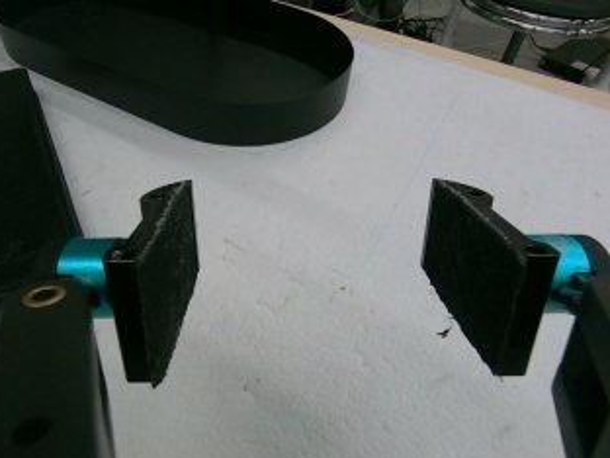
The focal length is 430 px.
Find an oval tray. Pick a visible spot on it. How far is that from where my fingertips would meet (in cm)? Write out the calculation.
Where the fingertips would meet: pixel (310, 259), depth ~ 11.2 cm
Oval tray: pixel (227, 69), depth ~ 32.7 cm
Ahead = object depth - fingertip depth = 32.7 - 11.2 = 21.5 cm
Right of the fingertips ~ -4.7 cm
Down from the fingertips ~ -13.3 cm
Total distance = sqrt(ahead**2 + right**2 + down**2) = sqrt(21.5**2 + (-4.7)**2 + (-13.3)**2) = 25.7 cm
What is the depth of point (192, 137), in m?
0.265
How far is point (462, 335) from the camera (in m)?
0.182
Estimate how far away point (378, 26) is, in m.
1.578
